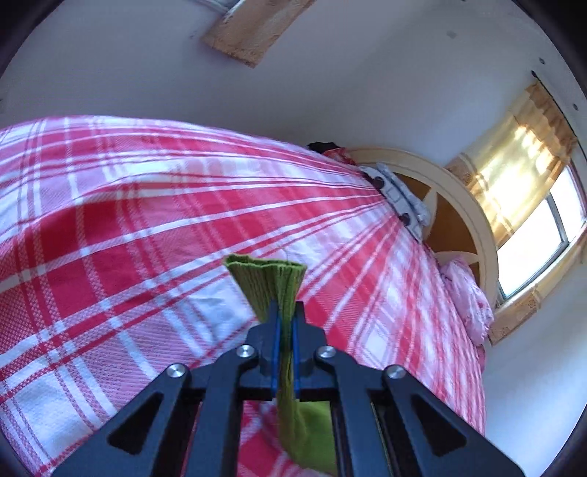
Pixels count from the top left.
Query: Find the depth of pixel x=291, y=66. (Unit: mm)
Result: 1029
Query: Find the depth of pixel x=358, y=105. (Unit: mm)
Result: 1488
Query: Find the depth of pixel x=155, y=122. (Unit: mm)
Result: 250
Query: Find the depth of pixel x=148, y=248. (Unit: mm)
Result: 145
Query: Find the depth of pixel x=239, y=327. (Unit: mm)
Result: 164
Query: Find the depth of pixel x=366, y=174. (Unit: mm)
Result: 1208
